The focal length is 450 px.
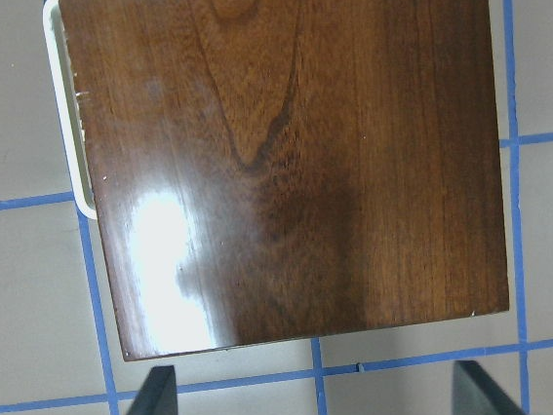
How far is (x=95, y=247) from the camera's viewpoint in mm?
509

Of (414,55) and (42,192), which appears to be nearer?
(414,55)

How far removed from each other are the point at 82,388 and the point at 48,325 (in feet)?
0.27

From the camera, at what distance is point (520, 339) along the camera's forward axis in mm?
526

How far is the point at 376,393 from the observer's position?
531mm

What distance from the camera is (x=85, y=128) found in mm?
282

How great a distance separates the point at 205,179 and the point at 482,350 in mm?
417

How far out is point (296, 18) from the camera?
277mm

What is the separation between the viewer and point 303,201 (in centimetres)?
29.1

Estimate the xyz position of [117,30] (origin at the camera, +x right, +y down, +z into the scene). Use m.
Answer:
(-0.097, -0.108, 0.276)

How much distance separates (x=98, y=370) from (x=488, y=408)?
50.0 cm

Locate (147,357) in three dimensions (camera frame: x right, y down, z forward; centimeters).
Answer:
(-8.5, 9.9, 29.9)

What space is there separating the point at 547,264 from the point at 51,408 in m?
0.60

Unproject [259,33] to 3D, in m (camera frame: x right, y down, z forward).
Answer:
(-0.010, -0.107, 0.277)

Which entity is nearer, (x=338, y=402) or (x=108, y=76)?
(x=108, y=76)

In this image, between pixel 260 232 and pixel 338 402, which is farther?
pixel 338 402

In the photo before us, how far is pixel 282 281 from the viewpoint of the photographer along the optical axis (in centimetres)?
29.6

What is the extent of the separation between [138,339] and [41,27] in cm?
37.2

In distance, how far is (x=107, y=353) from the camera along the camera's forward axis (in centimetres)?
52.1

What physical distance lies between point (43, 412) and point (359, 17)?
1.791 feet

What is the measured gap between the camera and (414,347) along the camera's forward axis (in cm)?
52.5
